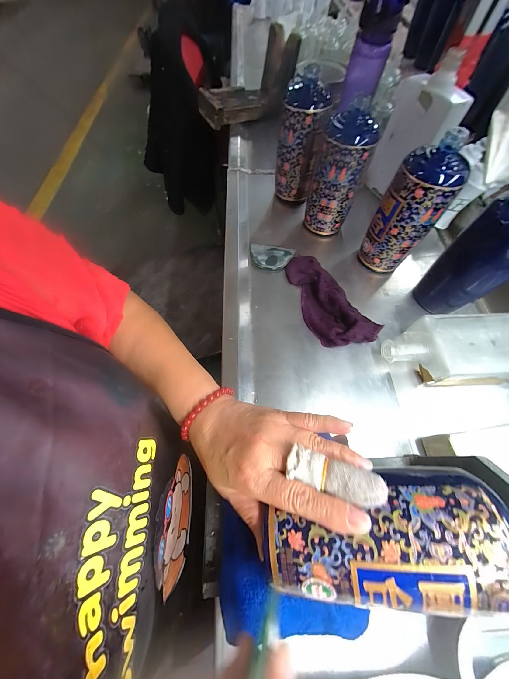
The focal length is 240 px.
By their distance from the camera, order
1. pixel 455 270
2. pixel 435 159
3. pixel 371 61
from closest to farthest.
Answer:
pixel 435 159, pixel 455 270, pixel 371 61

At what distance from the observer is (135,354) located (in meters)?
0.261

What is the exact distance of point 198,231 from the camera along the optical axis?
4.305 feet

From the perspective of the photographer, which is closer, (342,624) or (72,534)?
(72,534)

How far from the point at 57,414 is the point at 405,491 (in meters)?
0.239

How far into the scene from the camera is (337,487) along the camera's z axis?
16.9 cm

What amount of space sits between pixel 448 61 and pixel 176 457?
68.2 centimetres

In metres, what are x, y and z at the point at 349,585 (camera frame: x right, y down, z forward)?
(0.061, 0.158, 0.155)

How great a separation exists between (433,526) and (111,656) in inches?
8.32

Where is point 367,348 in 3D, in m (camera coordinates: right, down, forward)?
(0.172, 0.013, 0.370)

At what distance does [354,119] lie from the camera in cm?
34.2

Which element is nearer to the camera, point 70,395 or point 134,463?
point 70,395

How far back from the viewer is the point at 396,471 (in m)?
0.195

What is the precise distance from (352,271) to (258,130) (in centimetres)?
51.1

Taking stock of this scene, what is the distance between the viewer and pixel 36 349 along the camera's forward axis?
6.17 inches

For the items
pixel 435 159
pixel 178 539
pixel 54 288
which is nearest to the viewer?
pixel 54 288

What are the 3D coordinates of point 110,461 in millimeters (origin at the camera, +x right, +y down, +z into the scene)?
(-103, 87, 173)

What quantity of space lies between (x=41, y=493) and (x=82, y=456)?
25 millimetres

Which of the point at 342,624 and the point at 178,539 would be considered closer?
the point at 342,624

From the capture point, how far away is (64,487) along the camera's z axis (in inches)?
5.79

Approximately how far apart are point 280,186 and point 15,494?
1.859 ft

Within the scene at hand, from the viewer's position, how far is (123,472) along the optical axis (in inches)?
7.11

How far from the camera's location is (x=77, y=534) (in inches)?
5.87
